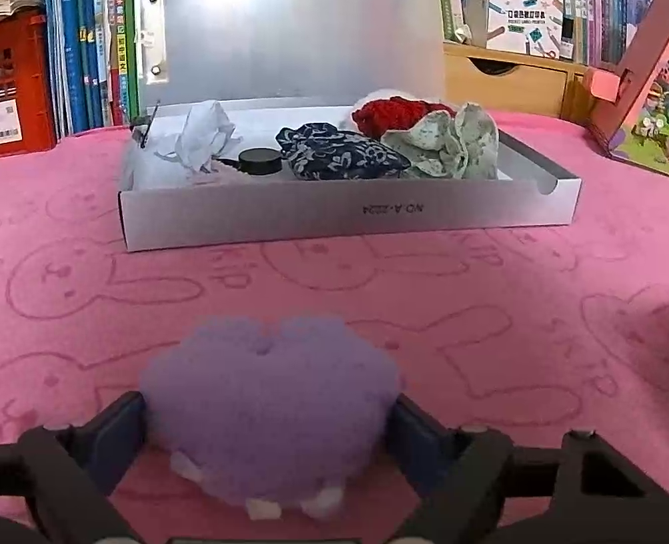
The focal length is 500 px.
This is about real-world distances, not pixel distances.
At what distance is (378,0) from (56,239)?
395mm

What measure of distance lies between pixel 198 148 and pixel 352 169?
124mm

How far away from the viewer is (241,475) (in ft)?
0.39

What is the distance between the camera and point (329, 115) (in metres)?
0.46

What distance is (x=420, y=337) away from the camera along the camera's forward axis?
0.703ft

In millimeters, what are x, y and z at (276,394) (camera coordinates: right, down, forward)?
(-15, 32, 127)

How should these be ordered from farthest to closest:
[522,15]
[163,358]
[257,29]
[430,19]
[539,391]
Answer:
[522,15], [430,19], [257,29], [539,391], [163,358]

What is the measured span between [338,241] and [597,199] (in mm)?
263

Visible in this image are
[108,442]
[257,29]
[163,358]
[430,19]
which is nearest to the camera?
[108,442]

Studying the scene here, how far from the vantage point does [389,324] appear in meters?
0.22

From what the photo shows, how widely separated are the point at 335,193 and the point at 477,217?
98 millimetres

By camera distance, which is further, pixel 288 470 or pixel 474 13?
pixel 474 13

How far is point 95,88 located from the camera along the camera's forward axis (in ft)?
1.44

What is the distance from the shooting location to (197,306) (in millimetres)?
222

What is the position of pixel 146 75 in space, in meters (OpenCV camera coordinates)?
(-0.173, -0.189, 0.424)

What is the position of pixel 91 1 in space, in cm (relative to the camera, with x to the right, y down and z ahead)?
(-22.7, -26.9, 39.3)

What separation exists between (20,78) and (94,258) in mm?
283

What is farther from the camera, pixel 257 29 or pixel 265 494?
pixel 257 29

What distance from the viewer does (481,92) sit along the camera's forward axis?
0.56 metres

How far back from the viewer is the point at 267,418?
122 millimetres

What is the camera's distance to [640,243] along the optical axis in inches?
12.90

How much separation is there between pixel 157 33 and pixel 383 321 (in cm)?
36.8

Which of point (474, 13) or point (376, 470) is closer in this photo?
point (376, 470)
